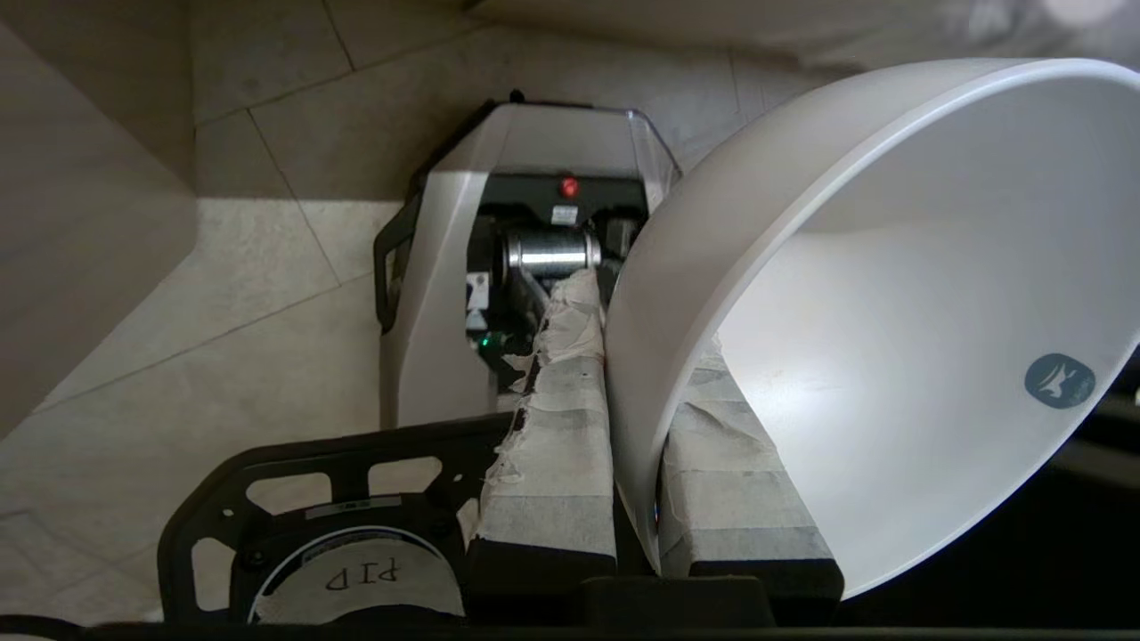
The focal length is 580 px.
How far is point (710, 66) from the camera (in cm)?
118.4
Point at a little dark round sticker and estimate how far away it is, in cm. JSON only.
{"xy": [1058, 377], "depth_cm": 12.8}
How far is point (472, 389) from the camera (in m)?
0.964
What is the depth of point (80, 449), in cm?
102.4
